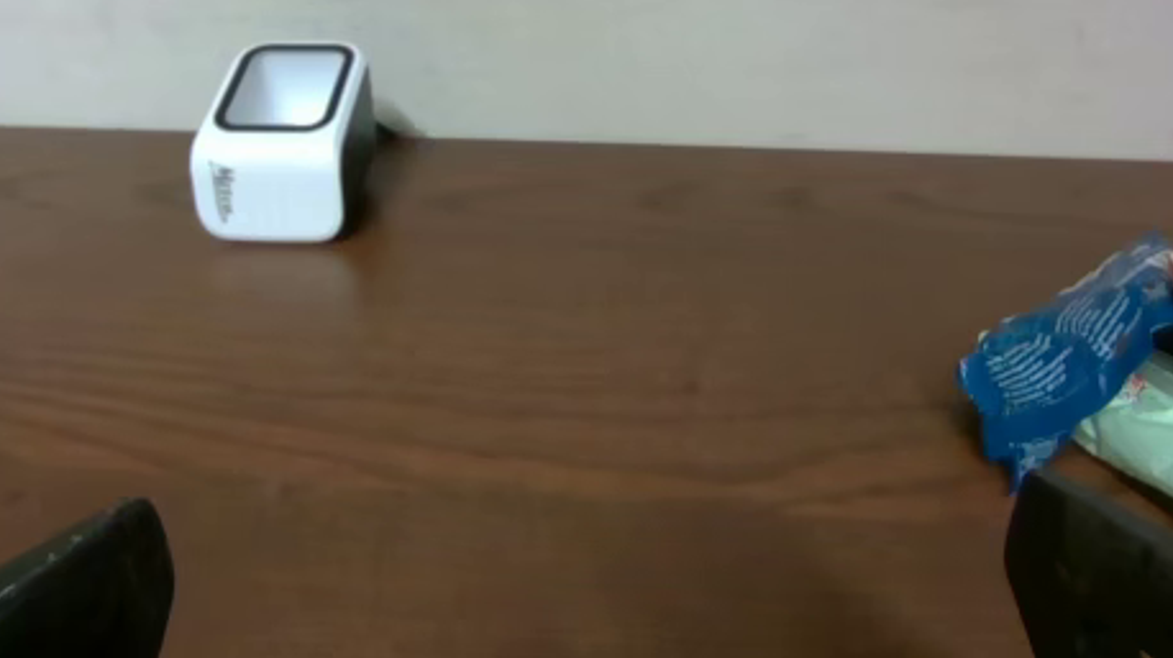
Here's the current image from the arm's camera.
Is the blue packet at pixel (1053, 362) narrower than a width of 7.4 cm? True or false? true
answer left or right: which way must the blue packet at pixel (1053, 362) move to be horizontally centred in the image? left
